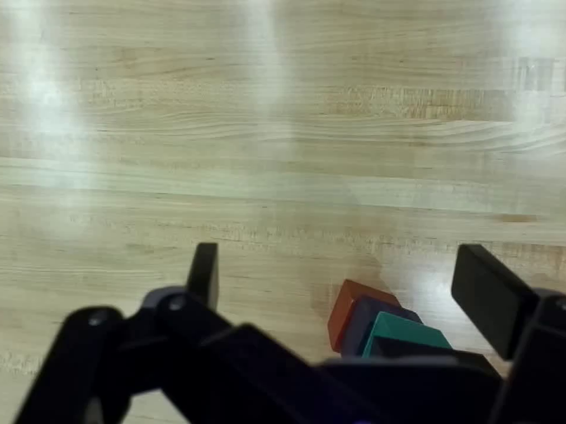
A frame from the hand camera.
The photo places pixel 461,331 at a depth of 419 mm.
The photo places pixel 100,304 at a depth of 434 mm.
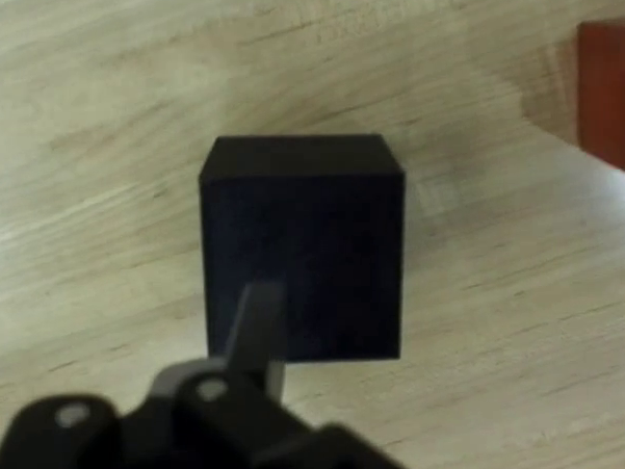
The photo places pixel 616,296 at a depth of 329 mm.
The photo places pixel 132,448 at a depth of 110 mm.
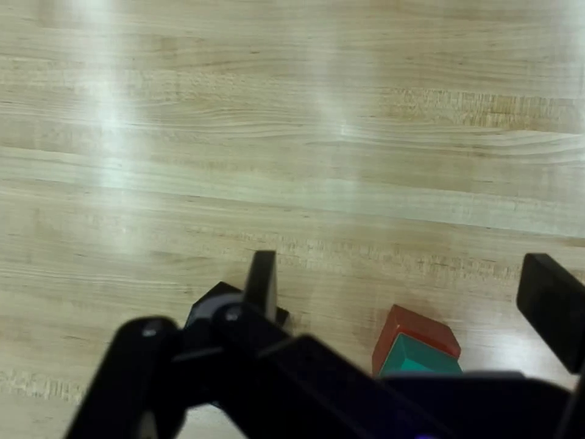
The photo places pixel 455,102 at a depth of 347 mm.
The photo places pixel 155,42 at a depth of 383 mm.
